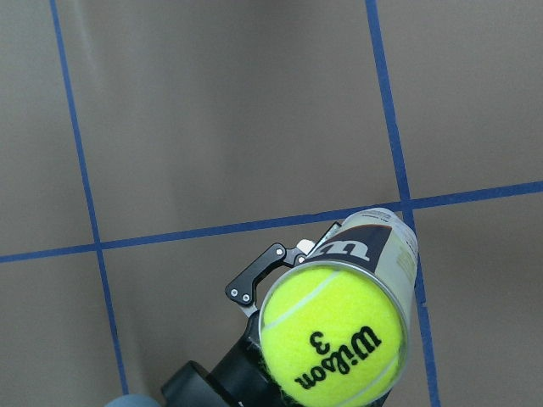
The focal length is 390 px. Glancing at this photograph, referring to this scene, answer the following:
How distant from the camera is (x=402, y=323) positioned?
0.564 ft

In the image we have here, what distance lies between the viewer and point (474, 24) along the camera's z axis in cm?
36.3

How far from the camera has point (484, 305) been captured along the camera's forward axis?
38.2cm

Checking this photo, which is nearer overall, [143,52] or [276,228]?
[276,228]

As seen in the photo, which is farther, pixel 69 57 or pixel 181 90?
pixel 69 57

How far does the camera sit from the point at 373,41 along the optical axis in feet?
1.292

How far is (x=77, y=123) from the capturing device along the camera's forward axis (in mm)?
528

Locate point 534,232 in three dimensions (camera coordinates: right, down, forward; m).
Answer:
(0.244, 0.029, 0.362)

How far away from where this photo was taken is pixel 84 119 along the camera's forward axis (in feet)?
1.717

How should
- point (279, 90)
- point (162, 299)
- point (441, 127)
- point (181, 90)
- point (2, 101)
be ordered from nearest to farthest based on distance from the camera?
point (441, 127)
point (279, 90)
point (181, 90)
point (162, 299)
point (2, 101)

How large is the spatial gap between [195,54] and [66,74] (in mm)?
198

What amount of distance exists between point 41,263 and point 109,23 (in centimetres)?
35.2

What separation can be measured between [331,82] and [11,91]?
464 millimetres

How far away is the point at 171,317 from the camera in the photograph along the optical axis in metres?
0.506

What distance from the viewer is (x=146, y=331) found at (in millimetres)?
521

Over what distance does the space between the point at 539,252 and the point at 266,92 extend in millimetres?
313

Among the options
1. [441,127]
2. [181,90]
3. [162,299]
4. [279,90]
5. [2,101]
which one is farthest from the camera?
[2,101]

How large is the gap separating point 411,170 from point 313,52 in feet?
0.527

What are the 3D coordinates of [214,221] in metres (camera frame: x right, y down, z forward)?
(-0.069, 0.024, 0.473)

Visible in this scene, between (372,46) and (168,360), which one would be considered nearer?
(372,46)

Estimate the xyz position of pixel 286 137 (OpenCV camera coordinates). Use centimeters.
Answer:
(1.6, -7.1, 43.3)

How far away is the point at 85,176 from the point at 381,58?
0.404 meters

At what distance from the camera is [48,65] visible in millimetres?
535
